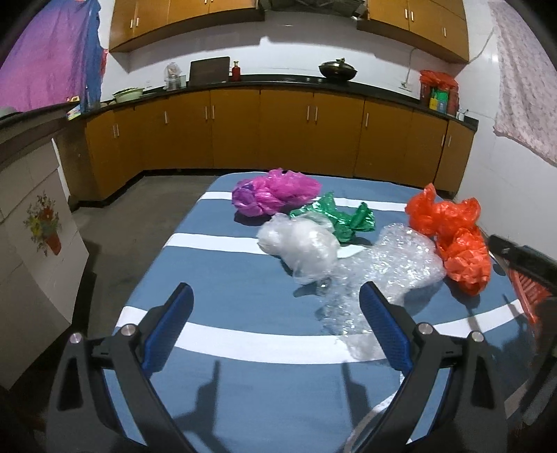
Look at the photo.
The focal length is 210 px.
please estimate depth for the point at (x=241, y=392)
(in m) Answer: 0.124
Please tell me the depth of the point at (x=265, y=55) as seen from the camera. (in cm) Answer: 149.5
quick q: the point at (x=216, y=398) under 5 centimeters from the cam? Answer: No.
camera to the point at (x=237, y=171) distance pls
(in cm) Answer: 167.4
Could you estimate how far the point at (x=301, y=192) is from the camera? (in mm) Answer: 310
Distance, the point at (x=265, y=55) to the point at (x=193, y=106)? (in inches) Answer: 34.1
